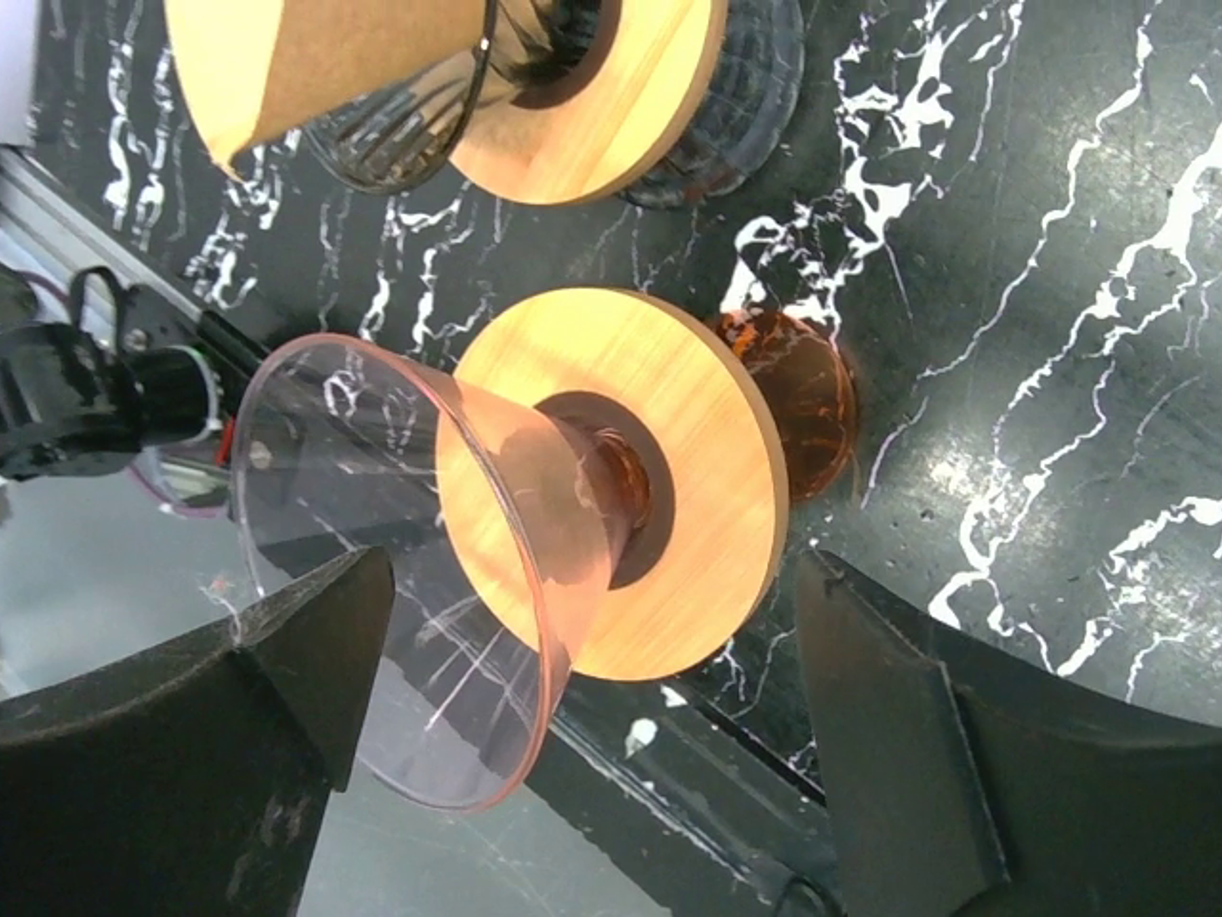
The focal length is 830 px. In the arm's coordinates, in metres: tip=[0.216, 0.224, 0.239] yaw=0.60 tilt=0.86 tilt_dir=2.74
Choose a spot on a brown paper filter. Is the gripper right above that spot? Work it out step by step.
Brown paper filter: at (281, 58)
Spot straight below the gripper: (764, 484)
Gap right in the picture ≈ -0.084 m
Gap up in the picture ≈ 0.100 m
Picture right, in the arm's axes = (cos(yaw), sin(yaw)) = (cos(0.60), sin(0.60)) = (0.825, 0.565)
Picture up, in the arm's axes = (-sin(yaw), cos(yaw)) = (-0.565, 0.825)
Move = gap right · picture right + gap up · picture up = -0.084 · (0.825, 0.565) + 0.100 · (-0.565, 0.825) = (-0.126, 0.035) m
New position = tip + move = (0.216, 0.224) + (-0.126, 0.035) = (0.090, 0.259) m
Distance to move = √((-0.126)² + 0.035²) = 0.131 m
Lined up (within 0.02 m)? 0.131 ≥ 0.02, so no
